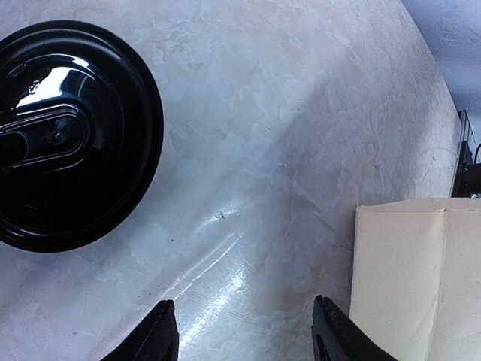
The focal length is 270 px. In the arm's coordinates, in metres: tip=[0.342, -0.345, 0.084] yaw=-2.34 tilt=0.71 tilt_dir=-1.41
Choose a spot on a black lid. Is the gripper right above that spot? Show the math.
Black lid: pixel (83, 119)
Going straight down, the gripper lands at: (189, 271)
Gap right in the image ≈ -0.062 m
Gap up in the image ≈ 0.078 m
Image right, in the arm's axes = (cos(yaw), sin(yaw)) = (cos(-2.34), sin(-2.34)) = (-0.696, -0.718)
Image up, in the arm's axes = (-sin(yaw), cos(yaw)) = (0.718, -0.696)
Move = gap right * image right + gap up * image up = -0.062 * (-0.696, -0.718) + 0.078 * (0.718, -0.696) = (0.099, -0.010) m
Target = tip + move = (0.342, -0.345) + (0.099, -0.010) = (0.441, -0.355) m
Length of the move = sqrt(0.099^2 + (-0.010)^2) = 0.100 m
Lined up (within 0.02 m)? 0.100 >= 0.02, so no
